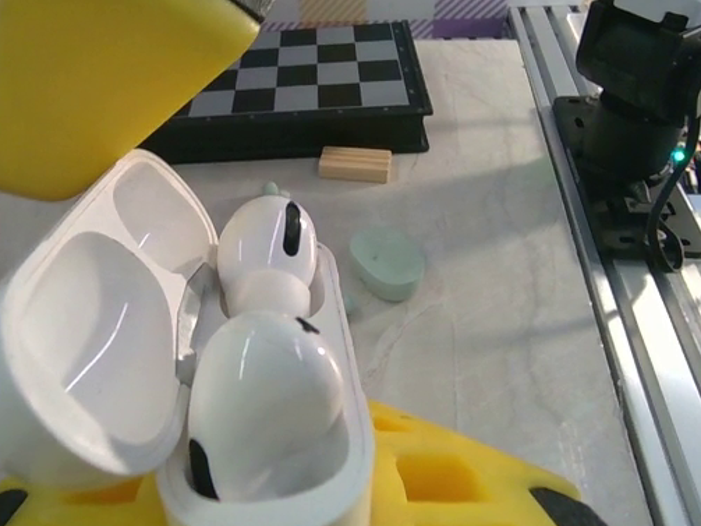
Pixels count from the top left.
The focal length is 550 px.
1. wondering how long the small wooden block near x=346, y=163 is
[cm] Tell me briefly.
Estimated 6.1 centimetres.
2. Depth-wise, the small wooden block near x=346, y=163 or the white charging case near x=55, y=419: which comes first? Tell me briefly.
Closer: the white charging case
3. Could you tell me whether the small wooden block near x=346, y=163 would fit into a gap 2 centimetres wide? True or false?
False
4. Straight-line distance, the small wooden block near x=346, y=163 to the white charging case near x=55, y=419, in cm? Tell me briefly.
Around 44.5 centimetres.
